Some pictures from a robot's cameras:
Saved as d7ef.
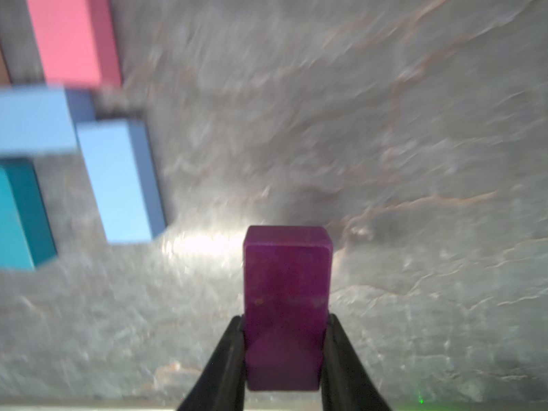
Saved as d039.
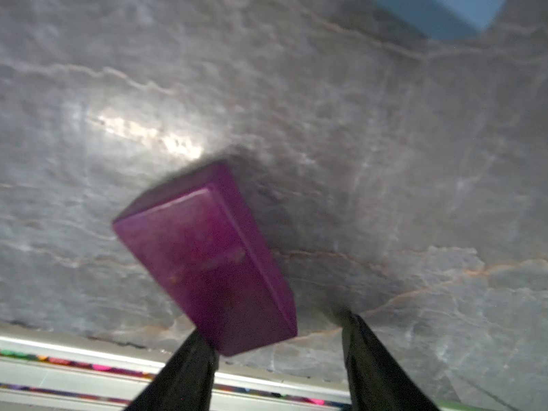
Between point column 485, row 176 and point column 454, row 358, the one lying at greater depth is point column 454, row 358.
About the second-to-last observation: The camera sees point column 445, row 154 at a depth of twelve centimetres.
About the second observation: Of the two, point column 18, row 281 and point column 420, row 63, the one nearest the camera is point column 420, row 63.
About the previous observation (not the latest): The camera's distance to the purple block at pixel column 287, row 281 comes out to eight centimetres.
